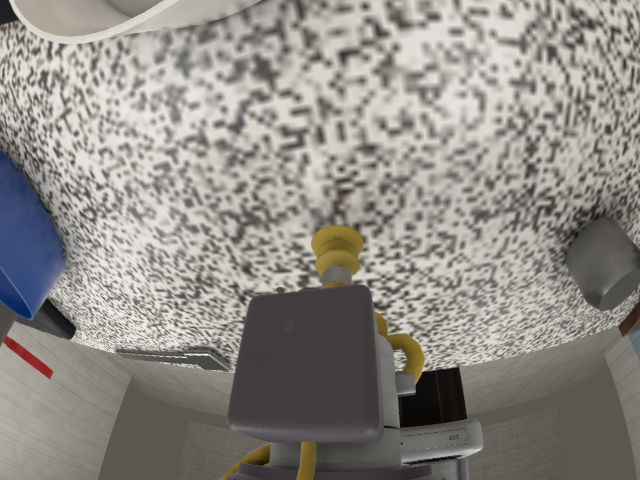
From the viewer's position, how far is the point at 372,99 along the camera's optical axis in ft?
0.36

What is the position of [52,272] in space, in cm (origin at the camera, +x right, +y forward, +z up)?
(-25.4, 18.3, -3.1)

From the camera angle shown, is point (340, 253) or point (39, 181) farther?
point (39, 181)

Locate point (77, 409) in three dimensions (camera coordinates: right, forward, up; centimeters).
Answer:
(-338.0, 241.1, -236.2)

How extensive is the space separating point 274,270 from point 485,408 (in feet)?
16.38

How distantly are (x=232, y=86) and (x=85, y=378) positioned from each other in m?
4.70

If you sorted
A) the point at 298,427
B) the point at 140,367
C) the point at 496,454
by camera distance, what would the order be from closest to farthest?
1. the point at 298,427
2. the point at 140,367
3. the point at 496,454

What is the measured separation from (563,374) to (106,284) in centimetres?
484.4

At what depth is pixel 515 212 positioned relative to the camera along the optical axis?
139mm

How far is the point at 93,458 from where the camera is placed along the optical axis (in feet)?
7.54

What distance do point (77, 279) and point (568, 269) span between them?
0.46m

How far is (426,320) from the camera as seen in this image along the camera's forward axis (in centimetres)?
21.3

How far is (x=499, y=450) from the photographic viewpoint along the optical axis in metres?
4.03

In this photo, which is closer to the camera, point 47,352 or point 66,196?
point 66,196

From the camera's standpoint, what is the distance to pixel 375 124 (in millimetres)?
118

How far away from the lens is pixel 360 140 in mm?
124

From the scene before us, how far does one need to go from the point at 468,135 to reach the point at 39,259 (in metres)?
0.32

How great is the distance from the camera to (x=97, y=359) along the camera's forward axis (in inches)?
120.14

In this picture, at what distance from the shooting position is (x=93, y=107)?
11.3 centimetres

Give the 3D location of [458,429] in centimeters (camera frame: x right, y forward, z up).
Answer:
(33.7, 52.5, -46.1)

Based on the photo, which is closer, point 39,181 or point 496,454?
point 39,181

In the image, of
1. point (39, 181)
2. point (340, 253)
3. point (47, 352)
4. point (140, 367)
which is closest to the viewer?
point (340, 253)

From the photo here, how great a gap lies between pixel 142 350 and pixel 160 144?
33.4cm
